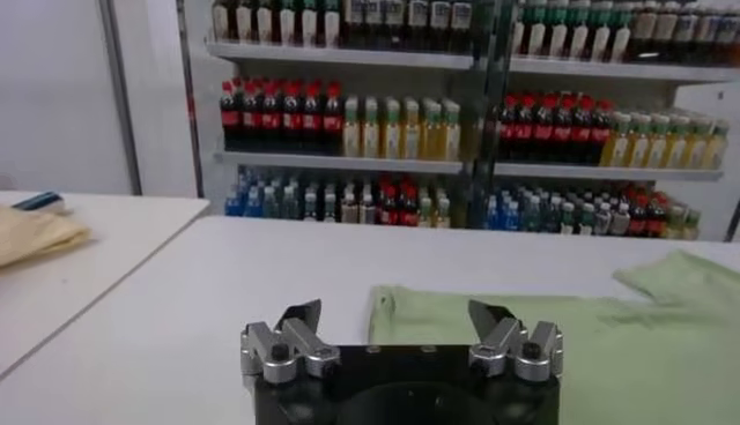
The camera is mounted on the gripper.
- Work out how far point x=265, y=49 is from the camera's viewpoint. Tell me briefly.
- Looks like 122 centimeters.
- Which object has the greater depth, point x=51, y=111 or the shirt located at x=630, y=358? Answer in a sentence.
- That's point x=51, y=111.
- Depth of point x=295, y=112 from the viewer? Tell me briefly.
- 132 centimeters, roughly.
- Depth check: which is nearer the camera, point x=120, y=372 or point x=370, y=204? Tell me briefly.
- Going with point x=120, y=372.
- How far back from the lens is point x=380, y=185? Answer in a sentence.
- Point x=380, y=185 sits about 149 centimeters away.
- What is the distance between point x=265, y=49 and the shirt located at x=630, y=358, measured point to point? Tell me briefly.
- Just about 125 centimeters.
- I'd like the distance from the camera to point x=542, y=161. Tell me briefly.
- 141 centimeters, roughly.
